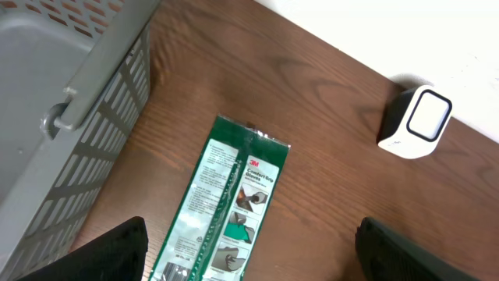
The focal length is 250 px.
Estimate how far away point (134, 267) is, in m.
0.086
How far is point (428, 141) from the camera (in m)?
0.464
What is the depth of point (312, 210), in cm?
45.5
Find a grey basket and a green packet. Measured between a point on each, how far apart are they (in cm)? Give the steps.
Grey basket: pixel (51, 190), depth ~ 15.7 cm
Green packet: pixel (215, 227), depth ~ 39.5 cm
Difference across the image ~ 12.5 cm
Depth difference = 39.5 - 15.7 = 23.8 cm
Distance = sqrt(difference across the image**2 + depth difference**2) = sqrt(12.5**2 + 23.8**2) = 26.9 cm
